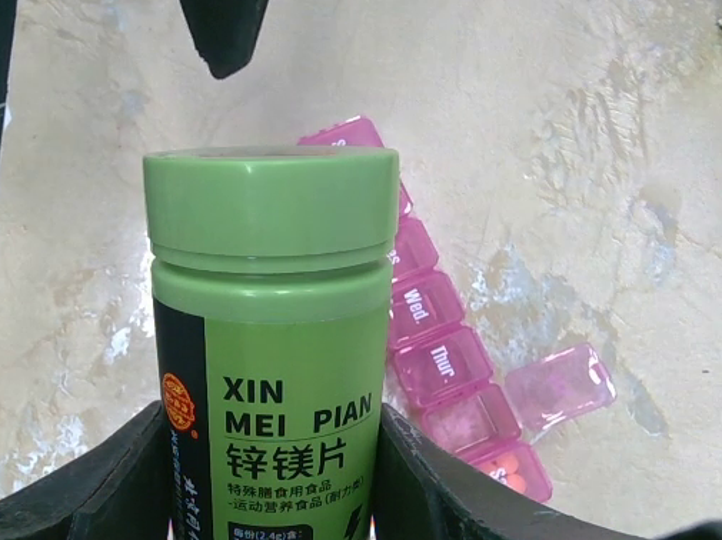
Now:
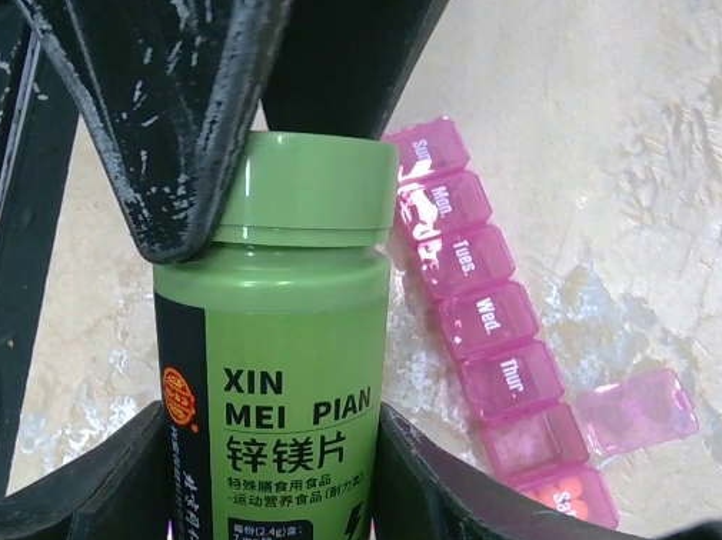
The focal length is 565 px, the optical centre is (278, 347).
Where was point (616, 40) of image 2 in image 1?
[520, 31]
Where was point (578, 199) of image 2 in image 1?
[495, 186]
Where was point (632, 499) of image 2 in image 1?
[566, 468]
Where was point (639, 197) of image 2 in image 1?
[552, 180]
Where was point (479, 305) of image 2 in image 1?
[407, 296]
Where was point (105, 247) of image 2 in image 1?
[38, 268]
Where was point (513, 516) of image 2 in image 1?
on the gripper
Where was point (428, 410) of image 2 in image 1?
hidden
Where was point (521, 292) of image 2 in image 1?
[445, 280]
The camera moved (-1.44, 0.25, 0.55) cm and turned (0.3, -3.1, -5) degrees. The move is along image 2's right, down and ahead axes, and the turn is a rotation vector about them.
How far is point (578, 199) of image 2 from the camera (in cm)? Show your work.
Same point in image 1: (495, 186)
Lens distortion: small
Without the rotation = (495, 186) rotated by (-0.3, 3.1, 5) degrees = (544, 207)
Shift in x = 544 − 578 = -34 px
Pixels from centre = 544 − 278 = 266 px
Depth = (focal length × move right − pixels from centre × move ahead) ÷ shift = (565 × (-1.44) − 266 × 0.55) ÷ (-34) = (-813.6 − 146.3) ÷ (-34) = -959.9 ÷ (-34) = 28.2 cm
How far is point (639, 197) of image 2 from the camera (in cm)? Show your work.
Same point in image 1: (552, 180)
Lens distortion: small
Without the rotation = (552, 180) rotated by (-0.3, 3.1, 5) degrees = (604, 205)
Shift in x = 604 − 639 = -35 px
Pixels from centre = 604 − 278 = 326 px
Depth = (focal length × move right − pixels from centre × move ahead) ÷ shift = (565 × (-1.44) − 326 × 0.55) ÷ (-35) = (-813.6 − 179.3) ÷ (-35) = -992.9 ÷ (-35) = 28.4 cm
